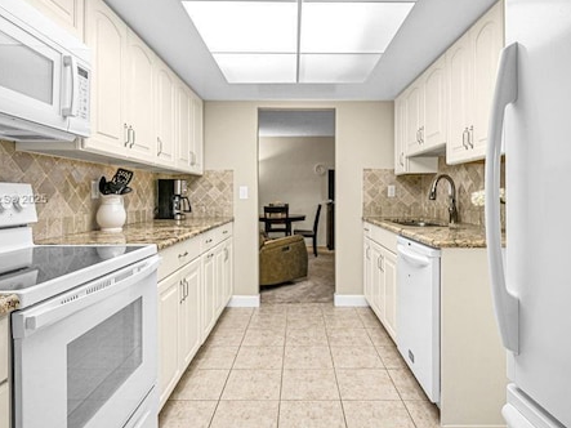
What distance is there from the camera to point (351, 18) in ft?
6.92

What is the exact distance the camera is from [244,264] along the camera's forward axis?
4126 millimetres

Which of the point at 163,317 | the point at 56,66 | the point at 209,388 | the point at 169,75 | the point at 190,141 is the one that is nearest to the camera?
the point at 56,66

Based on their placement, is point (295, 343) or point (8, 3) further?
point (295, 343)

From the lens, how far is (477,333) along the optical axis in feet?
6.17

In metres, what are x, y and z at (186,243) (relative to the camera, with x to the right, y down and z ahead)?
(-0.58, 0.17, 2.35)

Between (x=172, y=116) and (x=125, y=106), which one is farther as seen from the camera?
(x=172, y=116)

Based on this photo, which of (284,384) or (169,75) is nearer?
(284,384)

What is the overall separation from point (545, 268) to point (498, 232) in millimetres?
142

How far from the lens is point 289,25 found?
2.20 meters

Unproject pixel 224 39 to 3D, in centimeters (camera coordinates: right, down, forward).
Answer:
(-37, -107, 241)

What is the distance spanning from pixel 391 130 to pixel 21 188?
3343 millimetres

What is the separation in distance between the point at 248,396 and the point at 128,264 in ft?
3.88

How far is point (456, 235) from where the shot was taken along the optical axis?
2.14 metres

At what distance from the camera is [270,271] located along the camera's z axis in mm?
4738

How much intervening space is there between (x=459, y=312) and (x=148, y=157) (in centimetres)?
199

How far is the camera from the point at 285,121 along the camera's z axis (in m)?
6.71

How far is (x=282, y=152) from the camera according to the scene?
28.6 ft

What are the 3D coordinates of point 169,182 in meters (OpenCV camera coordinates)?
(-1.04, -0.29, 3.57)

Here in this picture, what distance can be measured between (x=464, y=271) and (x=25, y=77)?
75.6 inches

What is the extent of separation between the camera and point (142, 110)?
2.43 metres

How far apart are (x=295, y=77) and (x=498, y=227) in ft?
8.61

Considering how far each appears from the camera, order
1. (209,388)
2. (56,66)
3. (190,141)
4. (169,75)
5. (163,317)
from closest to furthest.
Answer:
(56,66)
(163,317)
(209,388)
(169,75)
(190,141)
